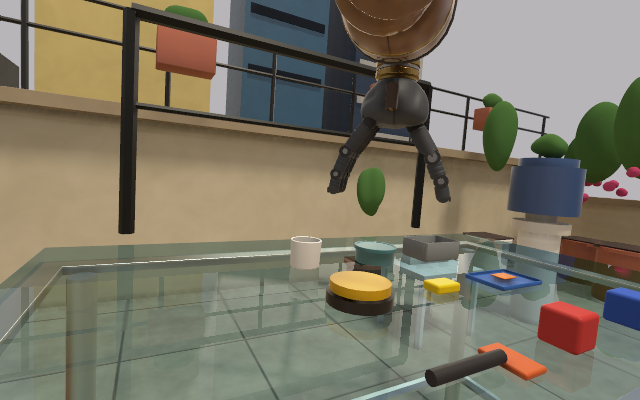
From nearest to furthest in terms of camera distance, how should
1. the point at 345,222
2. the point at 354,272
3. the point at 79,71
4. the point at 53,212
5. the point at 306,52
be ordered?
the point at 354,272
the point at 306,52
the point at 53,212
the point at 345,222
the point at 79,71

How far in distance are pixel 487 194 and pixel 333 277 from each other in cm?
391.1

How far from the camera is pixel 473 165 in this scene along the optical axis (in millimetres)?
3733

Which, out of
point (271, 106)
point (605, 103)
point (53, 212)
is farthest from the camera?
point (605, 103)

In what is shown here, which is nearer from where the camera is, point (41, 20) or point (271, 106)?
point (271, 106)

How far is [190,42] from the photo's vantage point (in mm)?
2042

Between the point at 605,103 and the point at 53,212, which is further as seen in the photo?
the point at 605,103

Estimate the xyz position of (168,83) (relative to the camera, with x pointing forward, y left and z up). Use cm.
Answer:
(231.3, 107.5, 82.6)

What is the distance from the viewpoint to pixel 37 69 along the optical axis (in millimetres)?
3489

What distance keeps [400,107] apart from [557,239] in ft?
7.872

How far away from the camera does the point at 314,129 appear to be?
1158 mm

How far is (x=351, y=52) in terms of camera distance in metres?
6.092

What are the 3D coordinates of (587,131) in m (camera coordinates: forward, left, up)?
(3.364, -2.760, 0.707)

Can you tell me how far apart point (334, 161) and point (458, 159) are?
1.585 m

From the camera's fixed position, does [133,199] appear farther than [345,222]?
No

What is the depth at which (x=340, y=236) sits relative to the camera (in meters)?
2.991

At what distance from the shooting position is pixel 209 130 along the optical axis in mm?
2373

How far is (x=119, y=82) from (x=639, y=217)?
6272 millimetres

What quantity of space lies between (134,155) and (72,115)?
60.09 inches

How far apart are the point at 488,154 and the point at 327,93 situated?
433.2 cm

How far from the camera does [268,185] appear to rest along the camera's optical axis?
262.3 cm

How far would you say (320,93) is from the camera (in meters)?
5.930

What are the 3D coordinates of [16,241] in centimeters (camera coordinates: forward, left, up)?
(193.5, 180.1, -24.6)
